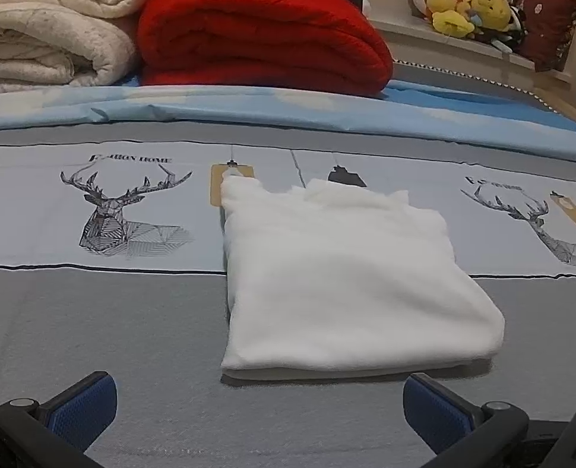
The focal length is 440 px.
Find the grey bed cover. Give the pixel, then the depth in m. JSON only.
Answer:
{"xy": [37, 323], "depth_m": 0.350}

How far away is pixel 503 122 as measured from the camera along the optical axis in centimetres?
98.3

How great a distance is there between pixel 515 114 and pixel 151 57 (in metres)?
1.00

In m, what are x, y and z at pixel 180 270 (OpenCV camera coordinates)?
(-0.109, 0.036, 0.440)

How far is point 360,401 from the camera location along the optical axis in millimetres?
332

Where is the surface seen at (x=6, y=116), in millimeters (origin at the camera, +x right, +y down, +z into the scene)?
(-539, -241, 715)

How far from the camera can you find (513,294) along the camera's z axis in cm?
47.6

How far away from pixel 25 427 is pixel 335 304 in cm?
30.8

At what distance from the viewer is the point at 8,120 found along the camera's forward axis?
70.6 centimetres

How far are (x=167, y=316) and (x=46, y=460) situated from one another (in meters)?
0.33

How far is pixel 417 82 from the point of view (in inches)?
48.74

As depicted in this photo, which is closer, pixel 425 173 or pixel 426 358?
pixel 426 358

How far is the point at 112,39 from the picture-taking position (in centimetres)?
83.2

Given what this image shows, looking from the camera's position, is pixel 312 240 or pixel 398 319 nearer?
pixel 398 319

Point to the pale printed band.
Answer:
[7, 205]

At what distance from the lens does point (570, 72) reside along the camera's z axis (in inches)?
58.09

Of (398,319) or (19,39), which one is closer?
(398,319)

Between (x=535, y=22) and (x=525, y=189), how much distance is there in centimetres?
117.9

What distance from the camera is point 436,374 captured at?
0.36m
